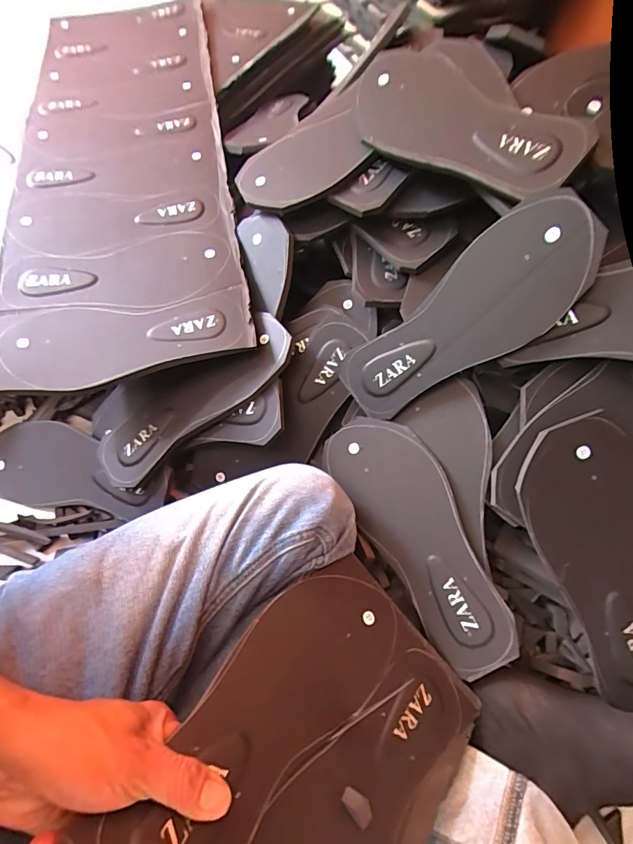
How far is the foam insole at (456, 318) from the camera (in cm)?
39.8
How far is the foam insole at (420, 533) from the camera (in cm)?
41.2
